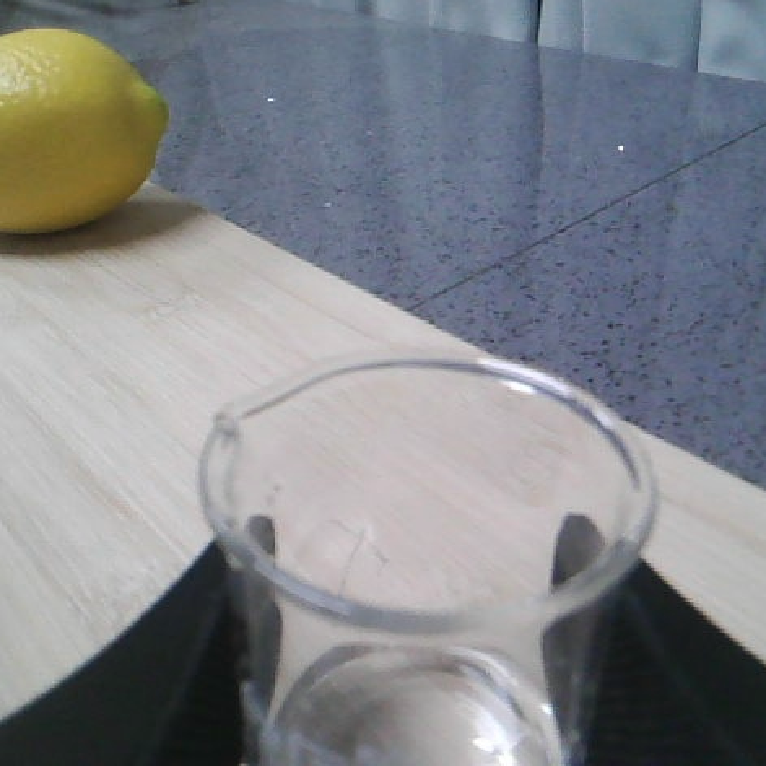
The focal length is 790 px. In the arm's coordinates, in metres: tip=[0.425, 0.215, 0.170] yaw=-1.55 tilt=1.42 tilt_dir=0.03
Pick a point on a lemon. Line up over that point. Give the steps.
Lemon: pixel (34, 130)
Going straight down, the gripper lands at: (434, 692)
Error right in the image ≈ -0.119 m
Error up in the image ≈ 0.169 m
Image right, in the arm's axes = (cos(yaw), sin(yaw)) = (cos(-1.55), sin(-1.55)) = (0.021, -1.000)
Image up, in the arm's axes = (-sin(yaw), cos(yaw)) = (1.000, 0.021)
Move = error right × image right + error up × image up = -0.119 × (0.021, -1.000) + 0.169 × (1.000, 0.021) = (0.167, 0.123) m
Goal = tip + move = (0.425, 0.215) + (0.167, 0.123) = (0.592, 0.338) m
Length of the move = √(0.167² + 0.123²) = 0.207 m
Already lined up (within 0.02 m)? 0.207 ≥ 0.02, so no
